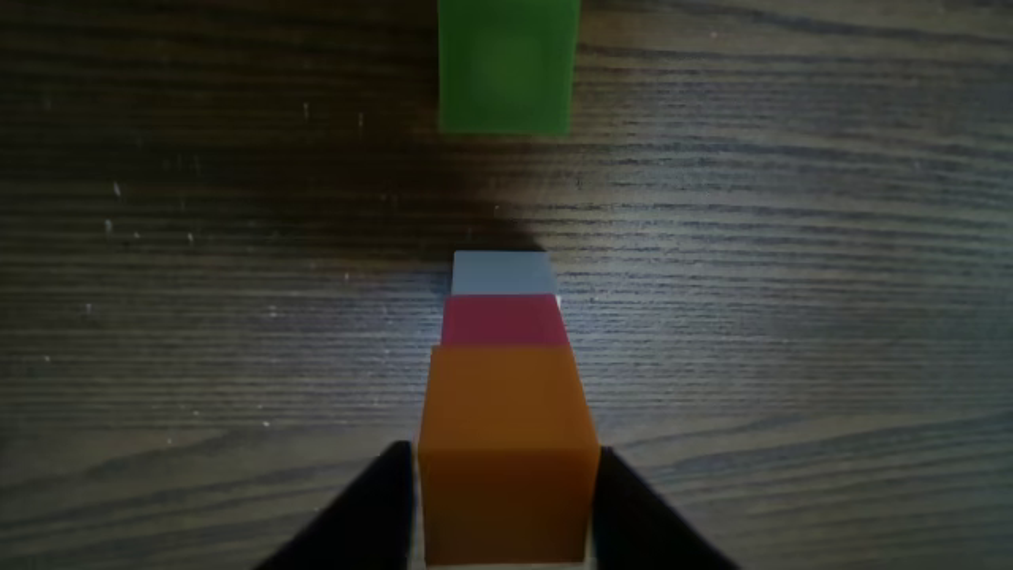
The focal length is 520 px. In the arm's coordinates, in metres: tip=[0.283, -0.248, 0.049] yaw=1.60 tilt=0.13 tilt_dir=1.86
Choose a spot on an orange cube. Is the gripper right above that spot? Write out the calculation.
Orange cube: at (508, 440)
Where the gripper would land: (496, 475)
Offset right in the image ~ 0.002 m
Offset up in the image ~ 0.018 m
Image right, in the arm's axes = (cos(yaw), sin(yaw)) = (cos(1.60), sin(1.60)) = (-0.029, 1.000)
Image up, in the arm's axes = (-sin(yaw), cos(yaw)) = (-1.000, -0.029)
Move = offset right * image right + offset up * image up = 0.002 * (-0.029, 1.000) + 0.018 * (-1.000, -0.029) = (-0.018, 0.001) m
Target = tip + move = (0.283, -0.248) + (-0.018, 0.001) = (0.265, -0.247) m
Length of the move = sqrt((-0.018)**2 + 0.001**2) = 0.018 m
Lined up (within 0.02 m)? 0.018 < 0.02, so yes
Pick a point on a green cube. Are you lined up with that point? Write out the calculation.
Green cube: at (508, 38)
Where the gripper would land: (496, 475)
Offset right in the image ~ 0.005 m
Offset up in the image ~ 0.075 m
Image right, in the arm's axes = (cos(yaw), sin(yaw)) = (cos(1.60), sin(1.60)) = (-0.029, 1.000)
Image up, in the arm's axes = (-sin(yaw), cos(yaw)) = (-1.000, -0.029)
Move = offset right * image right + offset up * image up = 0.005 * (-0.029, 1.000) + 0.075 * (-1.000, -0.029) = (-0.075, 0.003) m
Target = tip + move = (0.283, -0.248) + (-0.075, 0.003) = (0.208, -0.245) m
Length of the move = sqrt((-0.075)**2 + 0.003**2) = 0.075 m
Lined up (within 0.02 m)? 0.075 >= 0.02, so no
